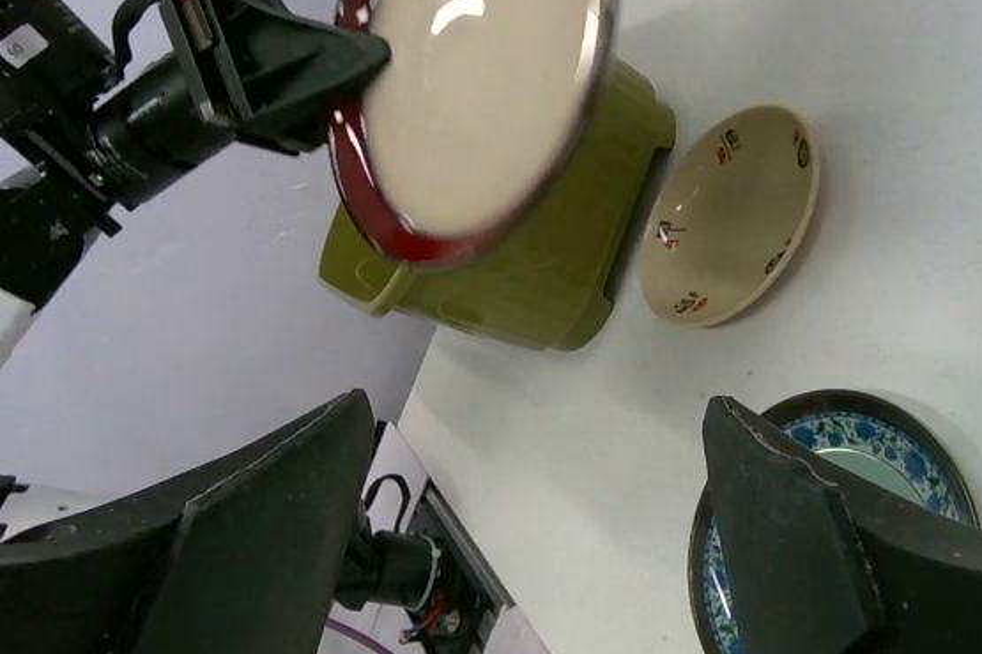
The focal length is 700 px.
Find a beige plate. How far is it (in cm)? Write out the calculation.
Position in the image: (733, 211)
Endpoints: (677, 322), (785, 107)
Size in the image = √((785 - 677)² + (322 - 107)²) = 241 px
True size ≈ 14.7 cm
Distance = focal length · true size / size in the image = 700 · 14.7 / 241 = 42.7 cm
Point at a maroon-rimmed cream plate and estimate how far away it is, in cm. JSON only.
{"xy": [443, 237], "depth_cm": 30.5}
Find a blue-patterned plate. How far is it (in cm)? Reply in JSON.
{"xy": [855, 428], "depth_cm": 31.6}
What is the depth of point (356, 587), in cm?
57.2
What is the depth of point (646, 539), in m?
0.421
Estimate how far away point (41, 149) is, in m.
0.379
